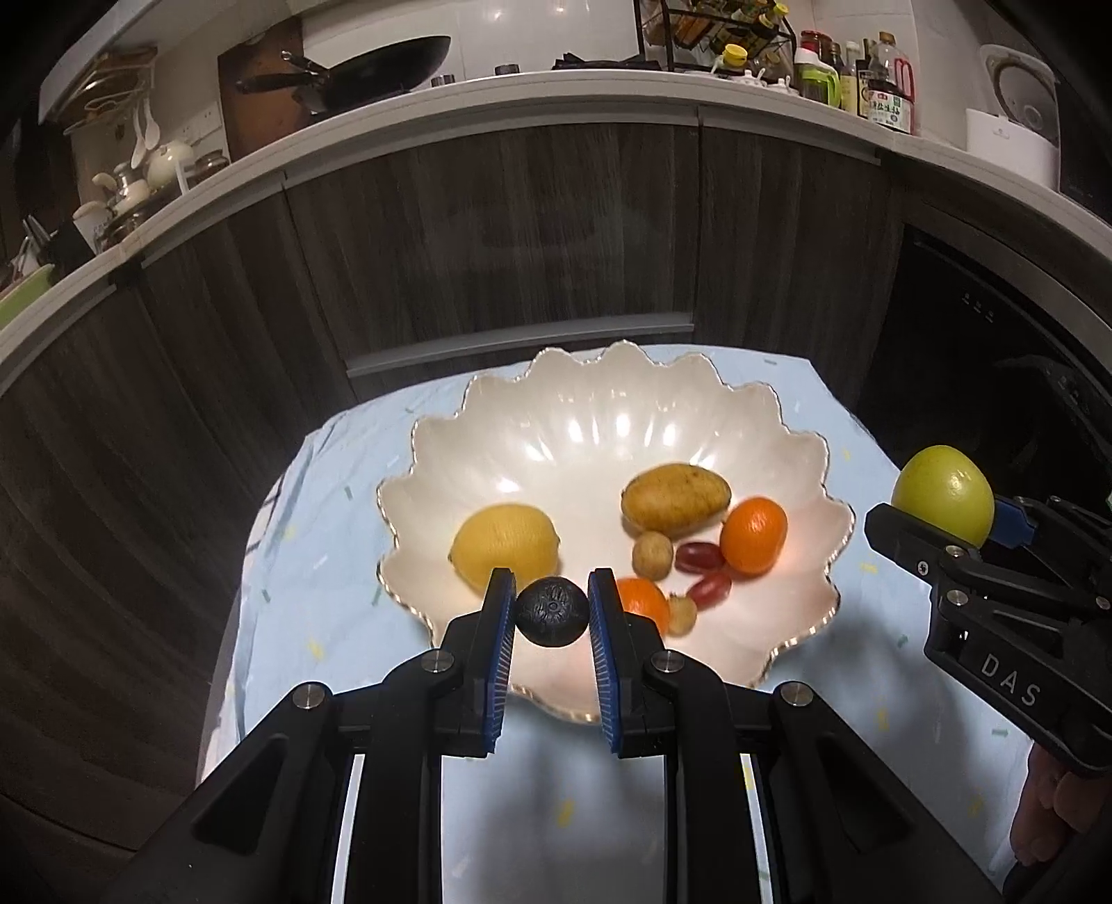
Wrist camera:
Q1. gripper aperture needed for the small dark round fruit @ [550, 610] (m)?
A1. Roughly 0.020 metres

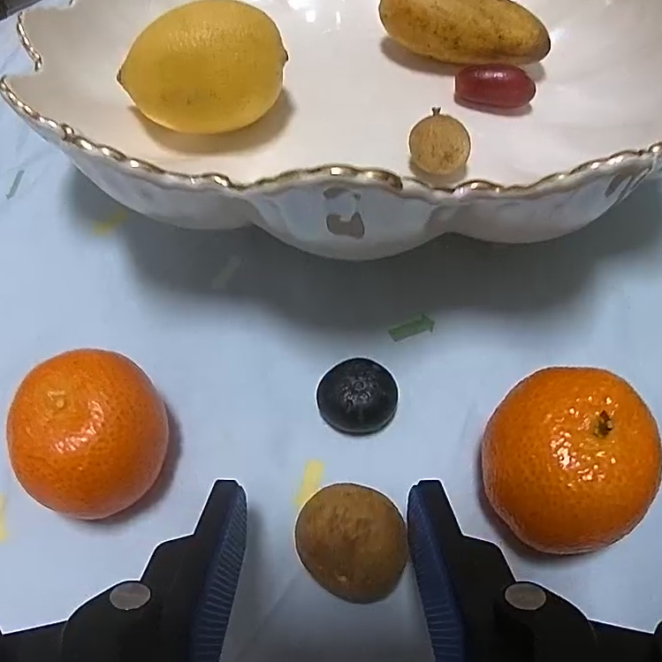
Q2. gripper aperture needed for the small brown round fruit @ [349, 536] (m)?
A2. Roughly 0.027 metres

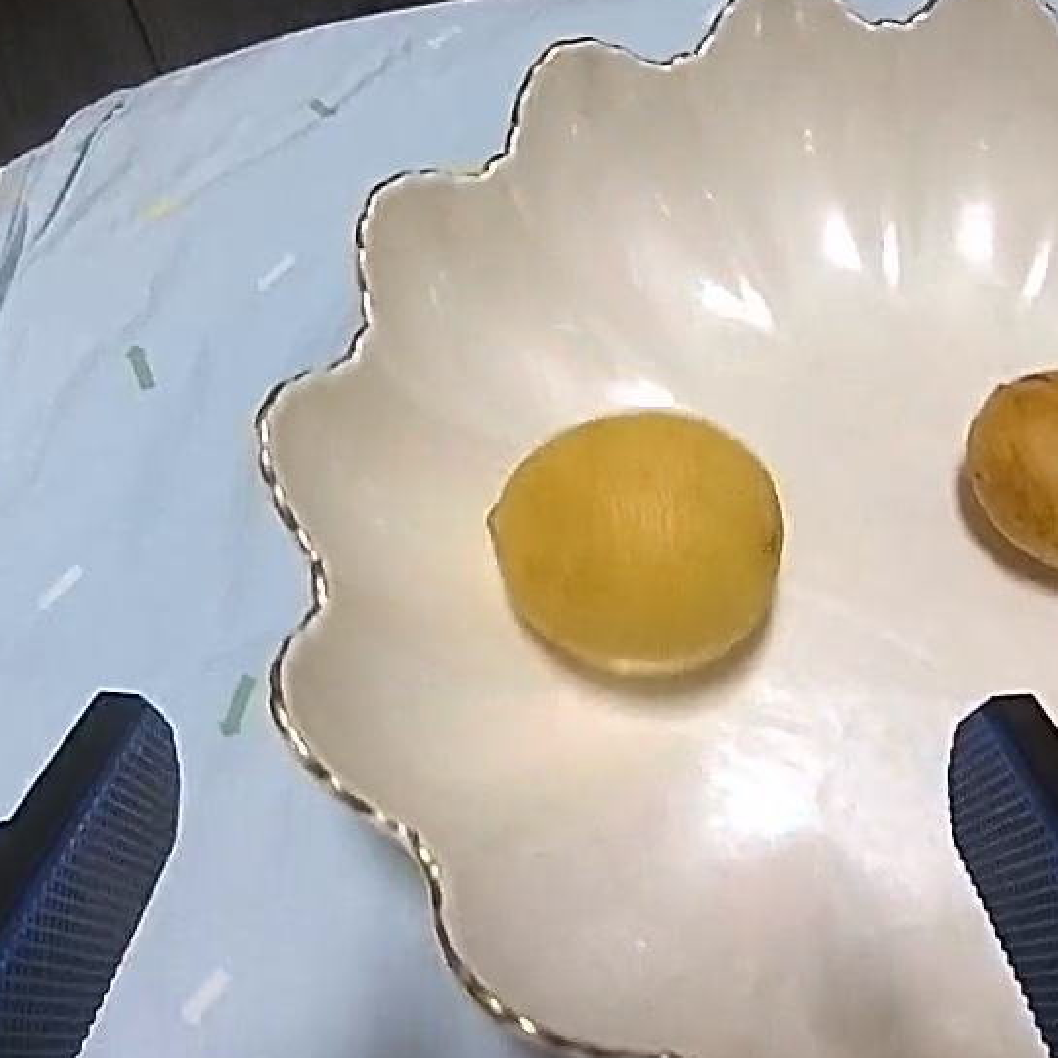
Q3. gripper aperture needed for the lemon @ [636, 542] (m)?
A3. Roughly 0.057 metres

